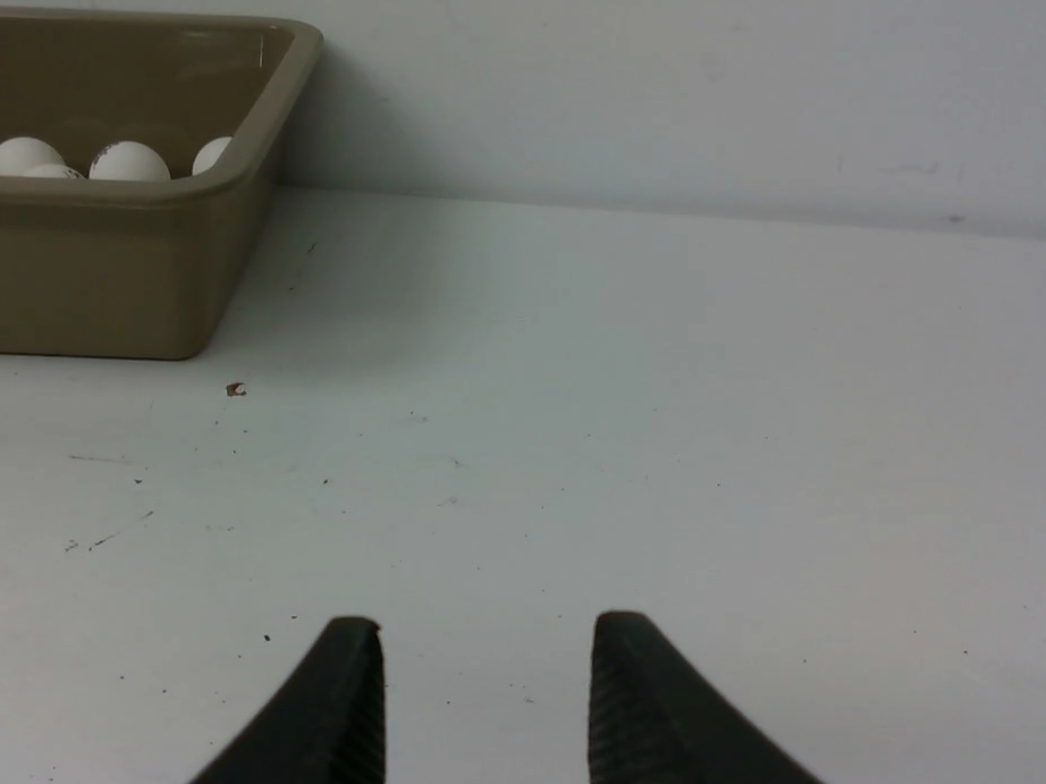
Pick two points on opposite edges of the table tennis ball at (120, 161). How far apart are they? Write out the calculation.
Physical size ≈ 3.4 cm
Endpoints: (93, 161), (163, 161)
Apparent size = 163 - 93 = 70 px
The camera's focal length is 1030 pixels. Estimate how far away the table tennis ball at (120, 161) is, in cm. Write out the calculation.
Distance = focal length × physical size / apparent size = 1030 × 3.4 / 70 = 50.0 cm
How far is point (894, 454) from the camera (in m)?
0.390
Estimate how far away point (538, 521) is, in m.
0.359
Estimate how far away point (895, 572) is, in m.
0.338
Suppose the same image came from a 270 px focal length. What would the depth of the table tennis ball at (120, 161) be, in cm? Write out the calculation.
Distance = focal length × physical size / apparent size = 270 × 3.4 / 70 = 13.1 cm
